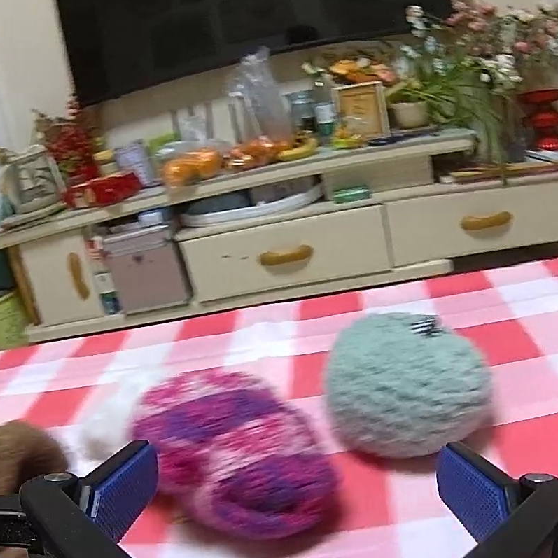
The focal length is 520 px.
**Question:** Would cropping away the right half of this picture keep the teal knitted ball in view? Return JSON.
**Answer:** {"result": "no"}

**Question:** Shifting my gaze from the plush toy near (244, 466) to the teal knitted ball in this shot, do my eyes move left or right? Return JSON.
**Answer:** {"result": "right"}

